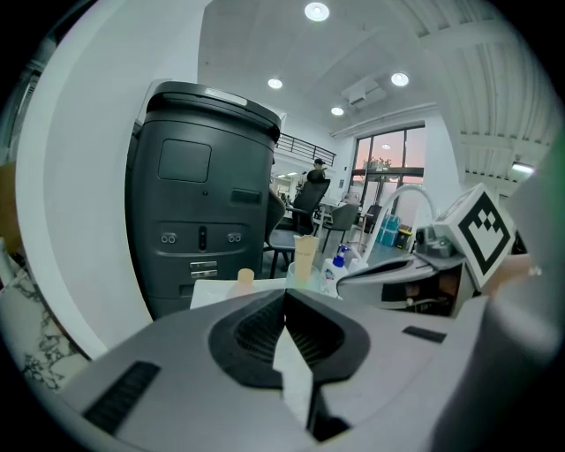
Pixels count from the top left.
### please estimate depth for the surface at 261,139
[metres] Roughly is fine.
0.5

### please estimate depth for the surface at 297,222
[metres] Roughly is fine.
1.3

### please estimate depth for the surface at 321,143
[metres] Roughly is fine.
5.8

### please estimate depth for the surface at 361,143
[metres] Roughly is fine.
5.3

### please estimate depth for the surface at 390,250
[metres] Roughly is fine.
3.3

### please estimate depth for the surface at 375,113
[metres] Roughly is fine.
3.4

